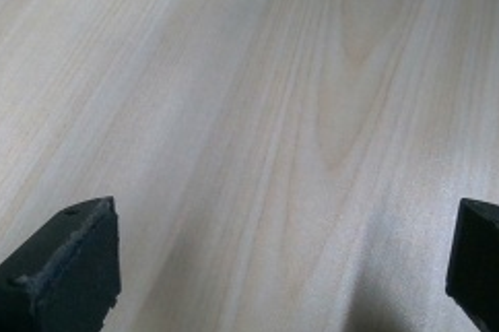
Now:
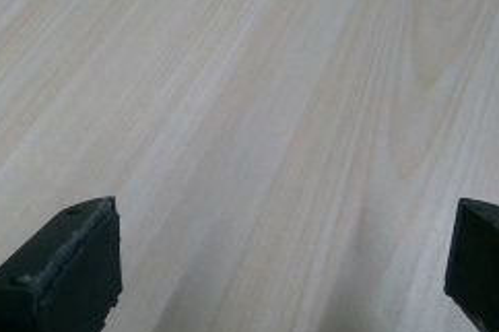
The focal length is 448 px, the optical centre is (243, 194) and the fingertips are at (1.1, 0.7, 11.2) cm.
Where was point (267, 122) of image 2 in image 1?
[182, 119]
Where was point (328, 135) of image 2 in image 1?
[250, 127]
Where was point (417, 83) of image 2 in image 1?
[346, 62]
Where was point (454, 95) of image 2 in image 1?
[386, 72]
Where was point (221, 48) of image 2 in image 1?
[132, 39]
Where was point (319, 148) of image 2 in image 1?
[240, 143]
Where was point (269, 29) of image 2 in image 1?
[184, 15]
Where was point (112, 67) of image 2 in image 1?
[11, 69]
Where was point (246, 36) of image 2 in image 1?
[159, 24]
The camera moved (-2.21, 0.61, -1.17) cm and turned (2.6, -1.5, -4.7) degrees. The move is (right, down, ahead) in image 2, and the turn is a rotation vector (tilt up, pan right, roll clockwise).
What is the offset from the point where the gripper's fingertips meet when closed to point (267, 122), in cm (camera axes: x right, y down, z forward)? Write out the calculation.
Match in image 1: (182, 119)
Lens distortion: small
Corrected for the turn = (182, 119) rotated by (-2.6, 1.5, 4.7) degrees = (200, 136)
Disparity in x = 200 - 267 = -67 px
Pixels from centre = 200 - 243 = -43 px
Depth = (focal length · move right - pixels from centre · move ahead) / disparity = (448 · (-2.21) - (-43) · (-1.17)) / (-67) = (-990.08 - 50.31) / (-67) = -1040.39 / (-67) = 15.5 cm
Right of the camera = (x - centre x) · depth / focal length = (267 - 243) · 15.5 / 448 = 0.8 cm
Down from the camera = (y - centre y) · depth / focal length = (122 - 194) · 15.5 / 448 = -2.5 cm
Offset = (right, down, depth) - fingertips = (0.8, -2.5, 15.5) - (1.1, 0.7, 11.2) = (-0.3, -3.2, 4.3) cm
Between the fingers? no
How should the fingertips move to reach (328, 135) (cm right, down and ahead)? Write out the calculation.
Match in image 1: (250, 127)
Lens distortion: small
Corrected for the turn = (250, 127) rotated by (-2.6, 1.5, 4.7) degrees = (266, 149)
Disparity in x = 266 - 328 = -62 px
Pixels from centre = 266 - 243 = 23 px
Depth = (focal length · move right - pixels from centre · move ahead) / disparity = (448 · (-2.21) - 23 · (-1.17)) / (-62) = (-990.08 - (-26.91)) / (-62) = -963.17 / (-62) = 15.5 cm
Right of the camera = (x - centre x) · depth / focal length = (328 - 243) · 15.5 / 448 = 2.9 cm
Down from the camera = (y - centre y) · depth / focal length = (135 - 194) · 15.5 / 448 = -2.0 cm
Offset = (right, down, depth) - fingertips = (2.9, -2.0, 15.5) - (1.1, 0.7, 11.2) = (1.8, -2.7, 4.3) cm
Between the fingers? no
